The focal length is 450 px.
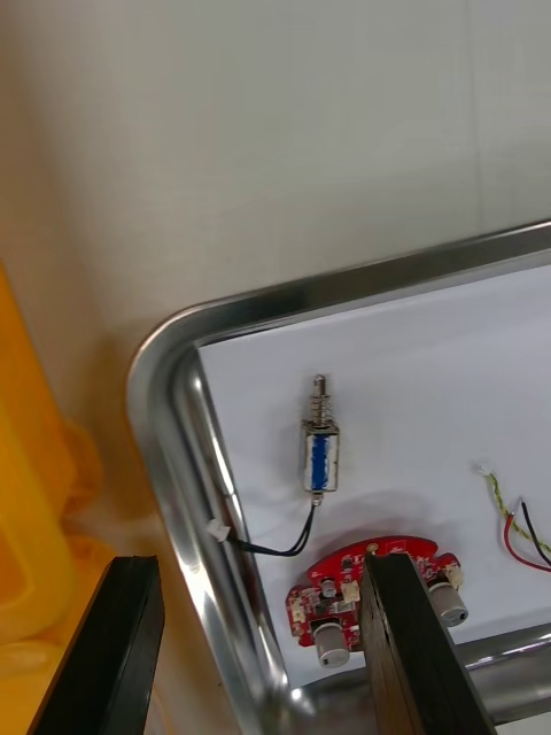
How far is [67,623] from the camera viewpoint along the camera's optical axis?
155 millimetres

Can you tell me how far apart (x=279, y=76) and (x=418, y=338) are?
12.1cm

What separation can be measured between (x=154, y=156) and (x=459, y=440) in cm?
18.7

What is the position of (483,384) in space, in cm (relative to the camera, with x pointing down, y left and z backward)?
(1.3, -10.4, -21.3)

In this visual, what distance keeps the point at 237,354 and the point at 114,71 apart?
11.6cm

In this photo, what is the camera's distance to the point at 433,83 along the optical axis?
0.577ft

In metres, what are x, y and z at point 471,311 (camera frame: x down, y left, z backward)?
(-0.020, -0.093, -0.202)

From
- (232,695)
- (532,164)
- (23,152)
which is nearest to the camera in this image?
(23,152)

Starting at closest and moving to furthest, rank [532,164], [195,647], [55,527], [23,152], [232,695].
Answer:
1. [55,527]
2. [23,152]
3. [532,164]
4. [232,695]
5. [195,647]

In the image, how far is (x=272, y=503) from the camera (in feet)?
0.717

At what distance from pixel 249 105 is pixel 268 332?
8.9cm

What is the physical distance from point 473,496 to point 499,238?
13.4 centimetres

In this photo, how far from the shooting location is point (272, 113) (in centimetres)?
17.3

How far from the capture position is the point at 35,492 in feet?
0.439

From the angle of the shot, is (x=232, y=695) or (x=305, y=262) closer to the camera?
(x=305, y=262)

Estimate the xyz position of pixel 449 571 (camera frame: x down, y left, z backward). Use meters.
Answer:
(0.108, -0.093, -0.226)

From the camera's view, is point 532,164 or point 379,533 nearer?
point 532,164

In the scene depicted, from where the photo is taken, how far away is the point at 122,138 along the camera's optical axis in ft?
0.558

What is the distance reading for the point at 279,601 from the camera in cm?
23.6

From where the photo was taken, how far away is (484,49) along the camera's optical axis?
0.573 ft

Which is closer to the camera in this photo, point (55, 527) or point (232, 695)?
point (55, 527)

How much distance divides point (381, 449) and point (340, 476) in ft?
0.077

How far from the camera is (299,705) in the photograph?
0.249 meters
